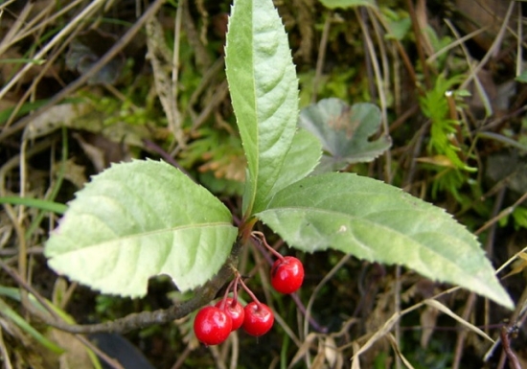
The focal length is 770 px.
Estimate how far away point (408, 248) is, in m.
0.121
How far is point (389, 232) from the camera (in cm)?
12.4
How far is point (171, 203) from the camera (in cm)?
13.1
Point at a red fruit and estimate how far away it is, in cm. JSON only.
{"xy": [212, 326], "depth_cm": 13.5}
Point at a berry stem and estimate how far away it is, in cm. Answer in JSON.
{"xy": [248, 289], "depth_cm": 14.1}
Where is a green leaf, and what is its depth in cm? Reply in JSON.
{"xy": [380, 229], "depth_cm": 12.5}
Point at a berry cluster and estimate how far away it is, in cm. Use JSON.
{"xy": [253, 311], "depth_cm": 14.7}
